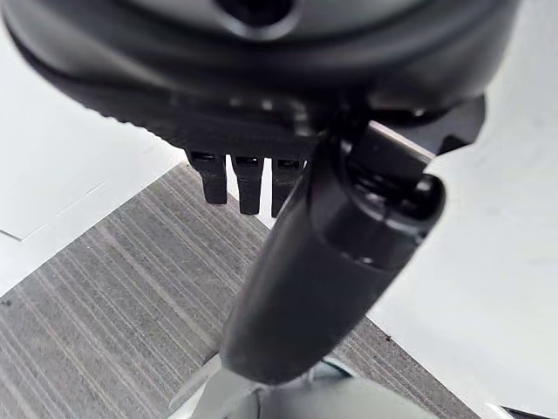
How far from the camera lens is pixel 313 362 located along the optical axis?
79mm

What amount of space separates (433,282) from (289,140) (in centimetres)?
32.3

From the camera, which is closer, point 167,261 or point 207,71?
point 207,71

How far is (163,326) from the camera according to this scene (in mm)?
566

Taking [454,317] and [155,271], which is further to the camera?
[155,271]

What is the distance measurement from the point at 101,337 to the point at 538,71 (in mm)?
725

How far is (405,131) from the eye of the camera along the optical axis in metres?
0.052

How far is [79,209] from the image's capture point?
1.956ft

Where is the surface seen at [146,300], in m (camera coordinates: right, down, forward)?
(-0.319, 0.177, 0.580)

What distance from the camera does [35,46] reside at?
4.5 centimetres

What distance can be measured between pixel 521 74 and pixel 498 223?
11.0 cm

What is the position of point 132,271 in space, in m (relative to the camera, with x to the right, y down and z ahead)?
(-0.359, 0.117, 0.598)

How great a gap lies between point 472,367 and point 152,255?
673 mm

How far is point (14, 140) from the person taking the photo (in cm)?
41.0

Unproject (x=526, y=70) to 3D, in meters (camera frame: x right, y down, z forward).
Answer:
(0.107, -0.068, 0.118)

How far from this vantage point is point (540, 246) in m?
0.183

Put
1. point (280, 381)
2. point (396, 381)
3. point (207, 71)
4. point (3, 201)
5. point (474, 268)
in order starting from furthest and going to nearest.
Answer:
point (396, 381), point (3, 201), point (474, 268), point (280, 381), point (207, 71)

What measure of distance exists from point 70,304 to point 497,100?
2.455ft

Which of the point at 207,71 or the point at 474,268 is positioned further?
the point at 474,268

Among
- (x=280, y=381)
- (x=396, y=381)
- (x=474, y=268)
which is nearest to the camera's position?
(x=280, y=381)

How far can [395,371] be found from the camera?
595 mm

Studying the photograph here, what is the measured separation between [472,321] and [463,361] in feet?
0.610

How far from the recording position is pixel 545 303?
22.0 centimetres
